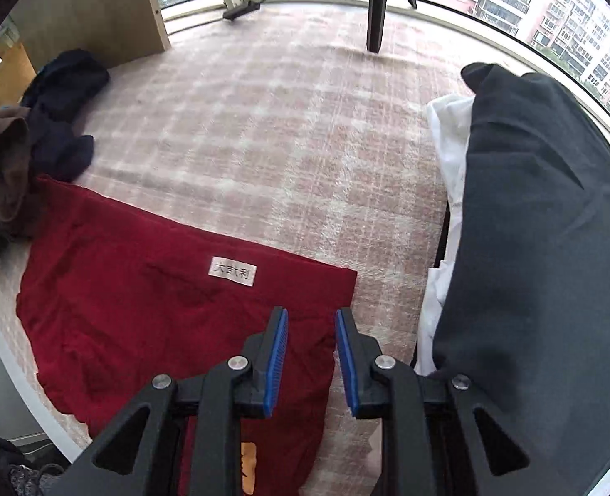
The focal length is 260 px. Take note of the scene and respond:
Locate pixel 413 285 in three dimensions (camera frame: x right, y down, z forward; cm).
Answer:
(6.9, 2.4, 15.1)

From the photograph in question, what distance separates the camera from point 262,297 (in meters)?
0.157

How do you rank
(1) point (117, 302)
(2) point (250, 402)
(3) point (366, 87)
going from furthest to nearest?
(3) point (366, 87), (1) point (117, 302), (2) point (250, 402)

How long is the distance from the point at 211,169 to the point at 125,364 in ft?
0.565

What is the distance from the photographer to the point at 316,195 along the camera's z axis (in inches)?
6.73

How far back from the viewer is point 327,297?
0.504ft

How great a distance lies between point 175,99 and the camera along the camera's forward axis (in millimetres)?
214

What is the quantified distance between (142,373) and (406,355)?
191 mm

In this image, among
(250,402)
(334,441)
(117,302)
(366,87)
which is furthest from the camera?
(366,87)

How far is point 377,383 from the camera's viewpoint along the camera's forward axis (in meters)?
0.071

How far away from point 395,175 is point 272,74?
157 mm

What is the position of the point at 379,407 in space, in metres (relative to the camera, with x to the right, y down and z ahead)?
(0.022, 0.048, 0.063)

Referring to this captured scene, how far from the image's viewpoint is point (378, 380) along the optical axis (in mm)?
72

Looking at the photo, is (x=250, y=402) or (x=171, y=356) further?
(x=171, y=356)

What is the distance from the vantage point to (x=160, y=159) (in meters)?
0.194

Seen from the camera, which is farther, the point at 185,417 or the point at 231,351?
the point at 231,351

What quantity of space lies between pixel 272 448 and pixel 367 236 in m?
0.157

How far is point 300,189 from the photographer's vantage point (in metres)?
0.173

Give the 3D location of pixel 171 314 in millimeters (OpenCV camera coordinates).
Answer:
(-95, 47, 158)

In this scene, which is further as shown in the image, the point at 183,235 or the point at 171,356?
the point at 183,235

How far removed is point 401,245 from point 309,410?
12.2 cm

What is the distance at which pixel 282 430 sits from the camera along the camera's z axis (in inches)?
5.28

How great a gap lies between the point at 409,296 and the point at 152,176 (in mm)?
226
